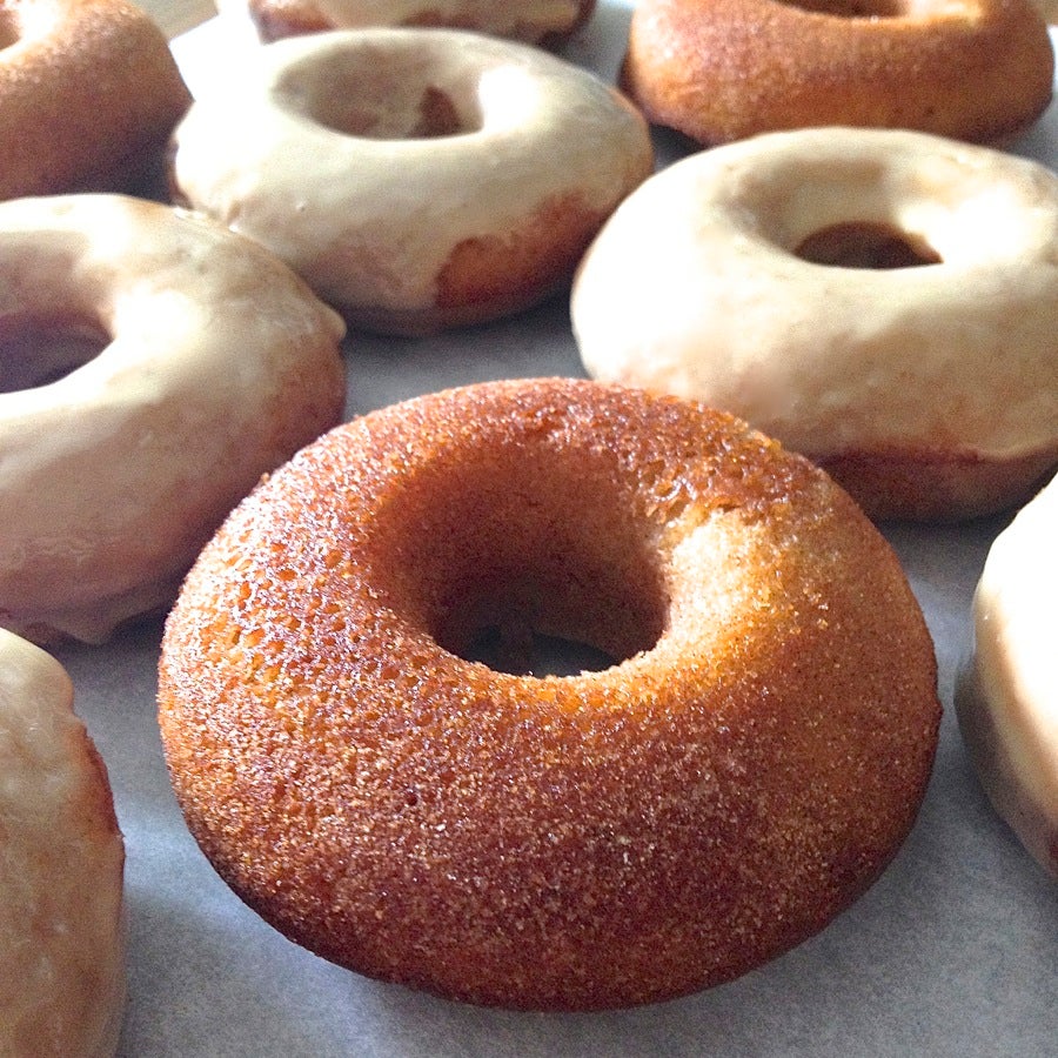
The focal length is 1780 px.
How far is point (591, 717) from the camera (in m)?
0.18
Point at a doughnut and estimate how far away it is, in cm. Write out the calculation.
Pixel: (541, 762)
Endpoints: (159, 691), (935, 703)
Span in pixels = √((935 − 159)² + (703 − 691)²) = 776 px
Physical span ≈ 8.0 cm
Distance from the camera = focal length × physical span ÷ span in pixels = 1780 × 8.0 ÷ 776 = 18.4 cm
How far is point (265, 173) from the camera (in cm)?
26.1
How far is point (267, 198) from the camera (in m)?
0.26
